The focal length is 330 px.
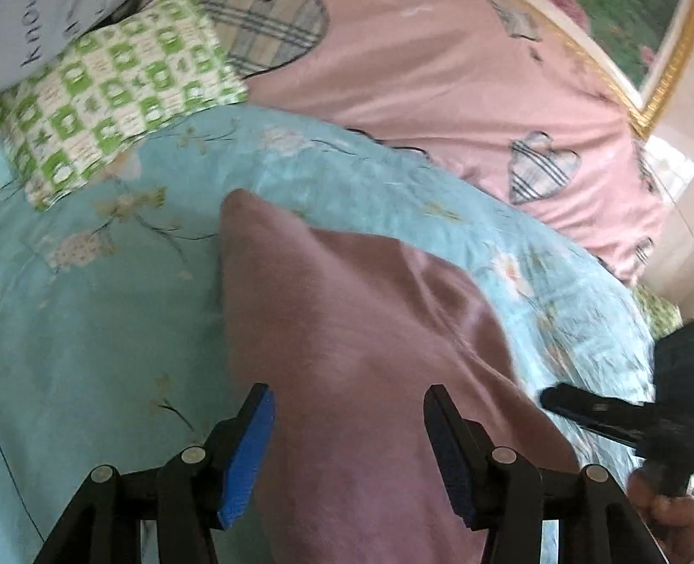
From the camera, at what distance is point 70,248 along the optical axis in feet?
0.706

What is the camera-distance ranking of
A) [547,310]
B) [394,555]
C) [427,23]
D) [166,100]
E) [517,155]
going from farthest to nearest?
[517,155]
[547,310]
[427,23]
[166,100]
[394,555]

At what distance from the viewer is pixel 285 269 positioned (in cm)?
22.9

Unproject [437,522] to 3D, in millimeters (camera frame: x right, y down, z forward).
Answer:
(51, 134, 146)

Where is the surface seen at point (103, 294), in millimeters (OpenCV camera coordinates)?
(-185, 6, 205)

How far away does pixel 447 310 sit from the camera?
28.0 cm

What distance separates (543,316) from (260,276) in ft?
1.468

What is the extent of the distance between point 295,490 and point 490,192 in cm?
64.2

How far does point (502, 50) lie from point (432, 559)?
654mm

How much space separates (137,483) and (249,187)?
0.344m

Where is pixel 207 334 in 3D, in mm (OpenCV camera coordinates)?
(-101, 37, 224)

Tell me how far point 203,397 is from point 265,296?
0.255 feet

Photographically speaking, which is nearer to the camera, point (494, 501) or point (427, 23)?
point (494, 501)

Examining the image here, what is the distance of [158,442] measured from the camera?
15.5cm

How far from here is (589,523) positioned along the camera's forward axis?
0.140 feet

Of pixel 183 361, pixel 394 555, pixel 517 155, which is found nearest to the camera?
pixel 394 555

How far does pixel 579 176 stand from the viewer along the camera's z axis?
60.4 centimetres

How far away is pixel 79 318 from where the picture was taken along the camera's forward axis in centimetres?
18.2

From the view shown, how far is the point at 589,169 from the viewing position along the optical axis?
59.7cm

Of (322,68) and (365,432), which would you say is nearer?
(365,432)

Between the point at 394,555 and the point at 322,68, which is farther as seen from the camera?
the point at 322,68

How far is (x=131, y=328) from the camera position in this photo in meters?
0.198

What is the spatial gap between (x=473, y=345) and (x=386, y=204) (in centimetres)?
23.4
